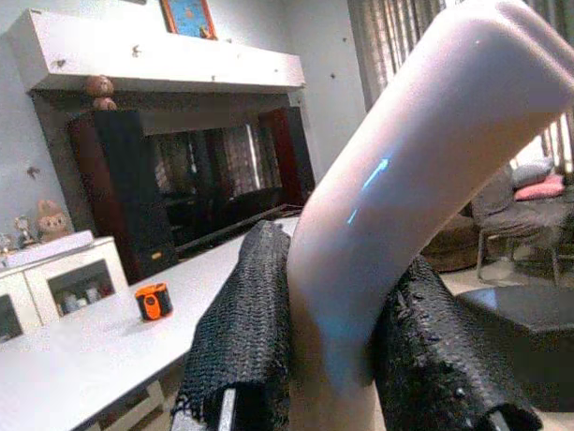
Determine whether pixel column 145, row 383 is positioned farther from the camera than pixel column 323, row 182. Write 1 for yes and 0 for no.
1
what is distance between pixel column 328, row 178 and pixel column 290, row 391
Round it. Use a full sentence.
The estimated distance from pixel column 290, row 391 to pixel column 328, row 178 is 4 cm.
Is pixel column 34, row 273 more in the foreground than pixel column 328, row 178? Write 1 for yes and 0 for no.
0
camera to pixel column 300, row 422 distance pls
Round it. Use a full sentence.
From the lens, pixel column 300, row 422 is about 7 cm away.
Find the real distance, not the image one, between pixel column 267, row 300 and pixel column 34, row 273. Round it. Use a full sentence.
As the crow flies, pixel column 267, row 300 to pixel column 34, row 273 is 151 cm.
